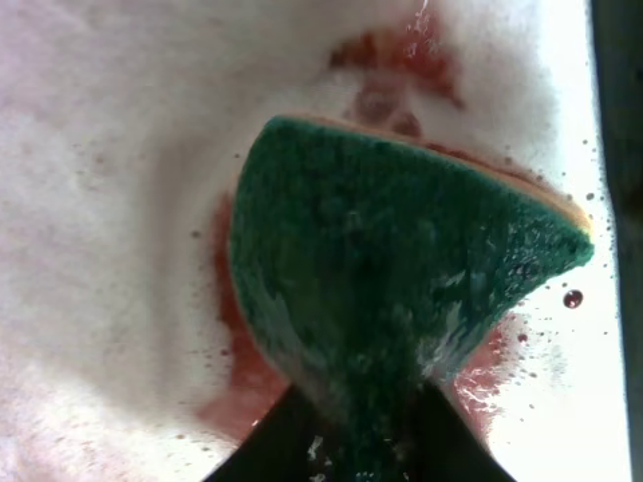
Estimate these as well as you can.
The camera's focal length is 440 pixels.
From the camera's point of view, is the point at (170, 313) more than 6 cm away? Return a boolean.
true
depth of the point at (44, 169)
about 9.7 cm
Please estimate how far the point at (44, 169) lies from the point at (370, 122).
about 6.9 cm
